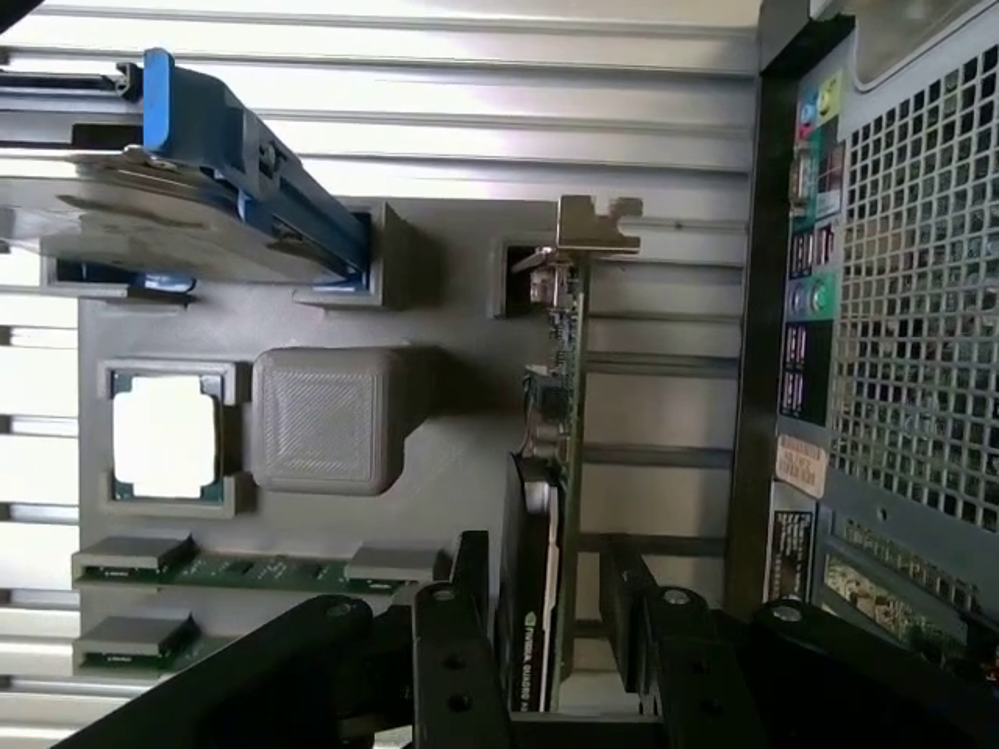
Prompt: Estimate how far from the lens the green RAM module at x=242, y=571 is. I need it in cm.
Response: 25

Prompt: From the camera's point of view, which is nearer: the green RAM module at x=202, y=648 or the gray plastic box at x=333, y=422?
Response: gray plastic box

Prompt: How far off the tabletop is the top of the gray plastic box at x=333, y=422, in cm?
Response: 15

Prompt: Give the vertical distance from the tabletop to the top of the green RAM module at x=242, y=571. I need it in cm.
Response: 3

